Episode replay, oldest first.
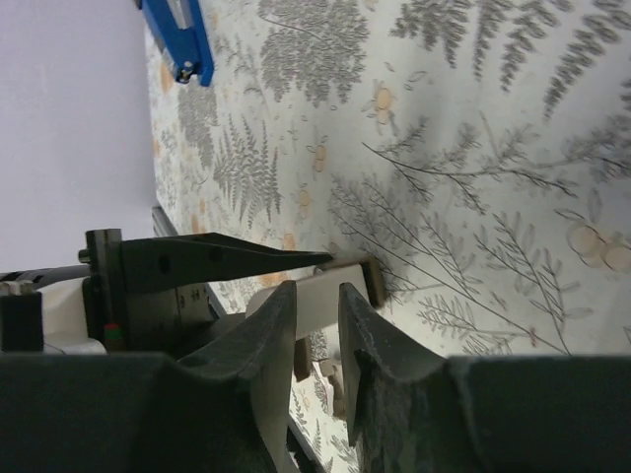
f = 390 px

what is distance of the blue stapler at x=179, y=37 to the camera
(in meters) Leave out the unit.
0.360
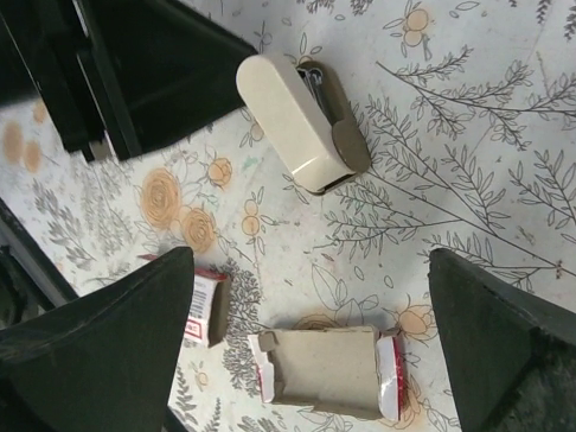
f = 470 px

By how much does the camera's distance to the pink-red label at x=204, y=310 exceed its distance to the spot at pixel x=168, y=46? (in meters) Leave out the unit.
0.074
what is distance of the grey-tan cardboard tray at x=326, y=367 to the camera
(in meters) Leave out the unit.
0.233
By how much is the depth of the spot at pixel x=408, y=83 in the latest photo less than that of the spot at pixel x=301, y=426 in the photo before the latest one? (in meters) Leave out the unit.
0.116
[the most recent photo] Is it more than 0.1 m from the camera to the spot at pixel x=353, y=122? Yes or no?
Yes
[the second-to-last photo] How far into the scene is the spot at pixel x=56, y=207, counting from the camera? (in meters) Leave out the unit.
0.695
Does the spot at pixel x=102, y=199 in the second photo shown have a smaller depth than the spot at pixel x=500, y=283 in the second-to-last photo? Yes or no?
No
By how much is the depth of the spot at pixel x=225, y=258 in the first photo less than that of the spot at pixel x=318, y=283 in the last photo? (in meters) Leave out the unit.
0.051
